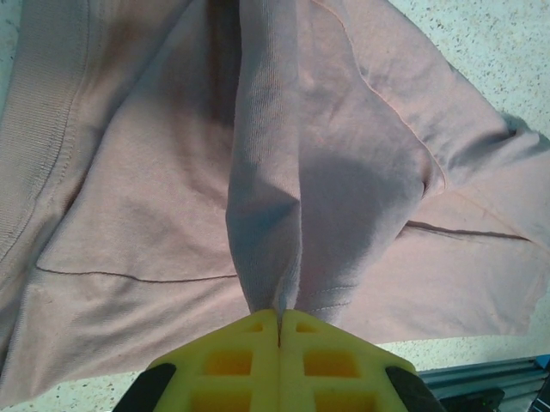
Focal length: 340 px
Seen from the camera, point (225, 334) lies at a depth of 7.5 centimeters.
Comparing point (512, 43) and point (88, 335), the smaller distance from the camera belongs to point (88, 335).
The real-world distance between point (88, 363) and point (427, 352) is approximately 36.0 centimeters.
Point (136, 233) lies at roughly 18.1 centimeters from the camera.
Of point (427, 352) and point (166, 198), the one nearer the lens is point (166, 198).
